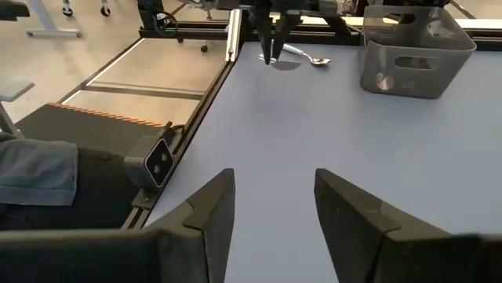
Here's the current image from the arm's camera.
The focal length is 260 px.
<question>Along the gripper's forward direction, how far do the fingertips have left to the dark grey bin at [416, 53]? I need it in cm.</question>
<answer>27.9 cm</answer>
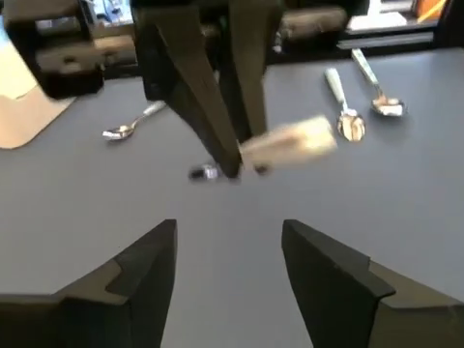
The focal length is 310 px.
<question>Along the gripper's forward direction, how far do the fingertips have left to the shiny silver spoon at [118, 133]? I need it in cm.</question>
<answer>30.1 cm</answer>
